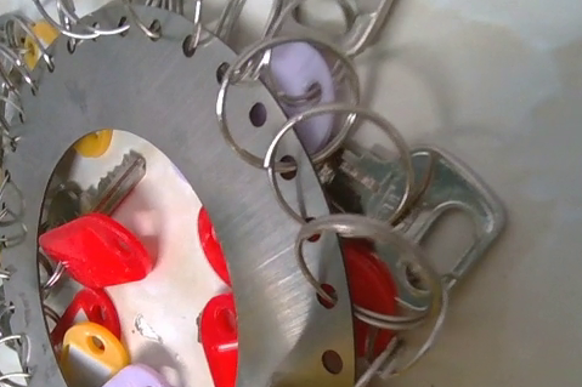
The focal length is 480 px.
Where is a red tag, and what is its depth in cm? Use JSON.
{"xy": [212, 248], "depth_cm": 9.9}
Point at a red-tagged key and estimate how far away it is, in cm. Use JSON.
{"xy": [97, 251], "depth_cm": 12.3}
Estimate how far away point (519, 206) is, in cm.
6.6
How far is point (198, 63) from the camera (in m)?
0.090
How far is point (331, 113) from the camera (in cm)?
7.8
